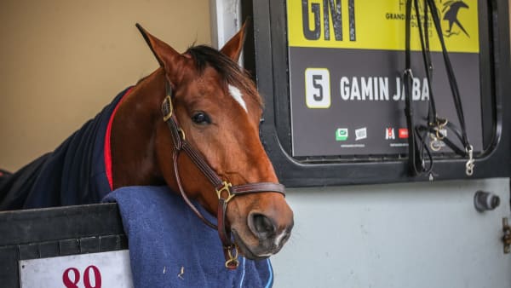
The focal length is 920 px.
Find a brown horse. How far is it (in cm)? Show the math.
Location: (209, 136)
Edge pixels: (138, 25), (271, 254)
Size in pixels = √((271 − 138)² + (254 − 25)²) = 265 px
True size ≈ 73.0 cm
Distance from the camera = focal length × true size ÷ size in pixels = 920 × 73.0 ÷ 265 = 253.4 cm
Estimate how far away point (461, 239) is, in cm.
324.9
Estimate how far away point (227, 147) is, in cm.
246.2
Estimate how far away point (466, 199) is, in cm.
326.9
